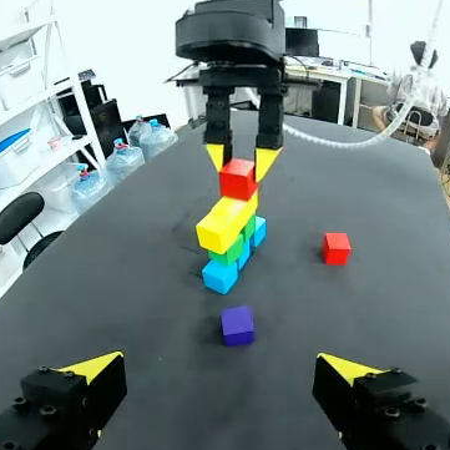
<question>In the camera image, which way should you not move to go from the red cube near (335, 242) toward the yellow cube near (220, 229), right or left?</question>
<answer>right</answer>
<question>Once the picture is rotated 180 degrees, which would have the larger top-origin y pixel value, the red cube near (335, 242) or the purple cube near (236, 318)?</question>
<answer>the red cube</answer>
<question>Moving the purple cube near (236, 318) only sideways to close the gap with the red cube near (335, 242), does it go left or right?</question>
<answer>right</answer>
